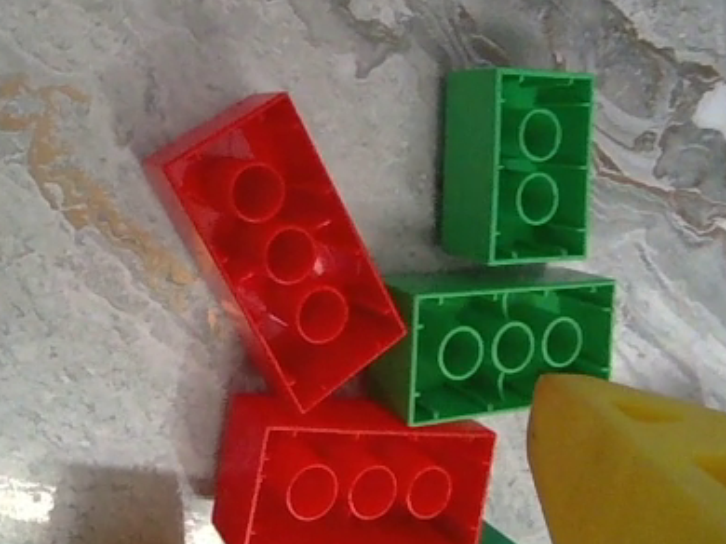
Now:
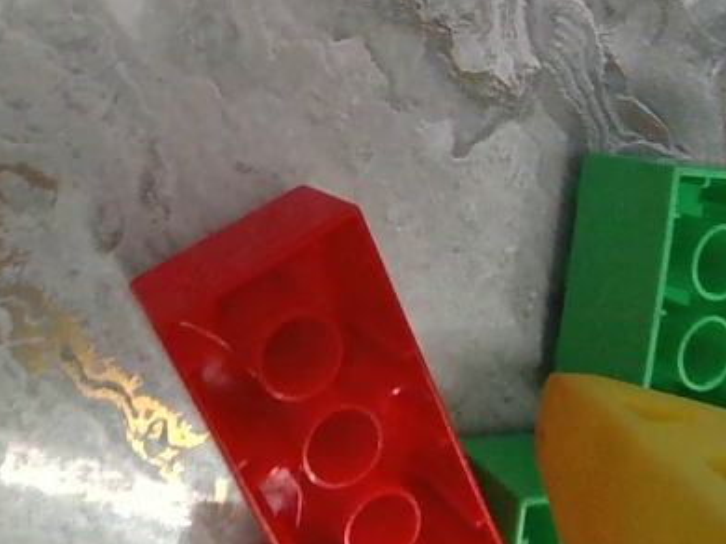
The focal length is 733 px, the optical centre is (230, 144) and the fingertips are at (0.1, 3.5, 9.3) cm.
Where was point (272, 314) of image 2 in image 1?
[237, 165]
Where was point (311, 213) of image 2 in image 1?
[258, 102]
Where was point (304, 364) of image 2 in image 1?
[260, 198]
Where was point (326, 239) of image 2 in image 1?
[268, 113]
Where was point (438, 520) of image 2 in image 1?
[360, 312]
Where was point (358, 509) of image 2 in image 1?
[303, 300]
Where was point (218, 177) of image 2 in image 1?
[196, 94]
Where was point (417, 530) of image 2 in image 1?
[346, 316]
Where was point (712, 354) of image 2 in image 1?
[541, 201]
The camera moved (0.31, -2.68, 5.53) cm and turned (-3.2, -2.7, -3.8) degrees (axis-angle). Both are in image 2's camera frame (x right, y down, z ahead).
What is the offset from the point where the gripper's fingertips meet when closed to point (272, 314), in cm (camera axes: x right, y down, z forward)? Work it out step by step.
Same point in image 1: (237, 165)
Lens distortion: small
Corrected for the turn = (237, 165) rotated by (3.2, 2.7, 3.8) degrees = (272, 126)
Parallax in y = 126 - 314 = -188 px
Pixels from centre = 126 - 144 = -18 px
Depth = (focal length * move down - pixels from centre * move ahead) / parallax = (733 * (-2.68) - (-18) * 5.53) / (-188) = (-1964.44 - (-99.54)) / (-188) = -1864.9 / (-188) = 9.9 cm
Right of the camera = (x - centre x) * depth / focal length = (272 - 230) * 9.9 / 733 = 0.6 cm
Down from the camera = (y - centre y) * depth / focal length = (314 - 144) * 9.9 / 733 = 2.3 cm
From the fingertips = (right, down, depth) - fingertips = (0.6, 2.3, 9.9) - (0.1, 3.5, 9.3) = (0.5, -1.2, 0.6) cm
Between the fingers? maybe
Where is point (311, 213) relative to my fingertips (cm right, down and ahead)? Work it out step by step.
Same point in image 1: (258, 102)
Lens distortion: small
Corrected for the turn = (258, 102) rotated by (3.2, 2.7, 3.8) degrees = (297, 64)
Parallax in y = 64 - 213 = -149 px
Pixels from centre = 64 - 144 = -80 px
Depth = (focal length * move down - pixels from centre * move ahead) / parallax = (733 * (-2.68) - (-80) * 5.53) / (-149) = (-1964.44 - (-442.4)) / (-149) = -1522.04 / (-149) = 10.2 cm
Right of the camera = (x - centre x) * depth / focal length = (311 - 230) * 10.2 / 733 = 1.1 cm
Down from the camera = (y - centre y) * depth / focal length = (213 - 144) * 10.2 / 733 = 1.0 cm
From the fingertips = (right, down, depth) - fingertips = (1.1, 1.0, 10.2) - (0.1, 3.5, 9.3) = (1.0, -2.5, 0.9) cm
Between the fingers? no
